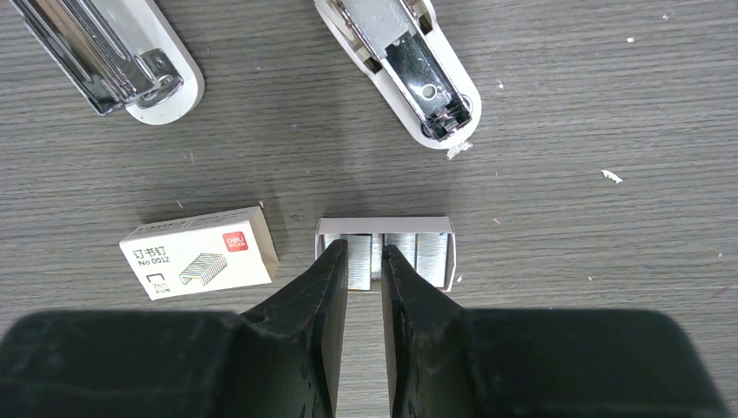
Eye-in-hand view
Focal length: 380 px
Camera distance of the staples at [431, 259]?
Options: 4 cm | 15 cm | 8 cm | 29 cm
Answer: 15 cm
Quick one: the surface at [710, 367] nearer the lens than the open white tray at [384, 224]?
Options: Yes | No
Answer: No
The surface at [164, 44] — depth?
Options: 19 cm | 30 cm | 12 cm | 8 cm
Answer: 12 cm
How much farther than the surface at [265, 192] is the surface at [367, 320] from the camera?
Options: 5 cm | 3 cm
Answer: 3 cm
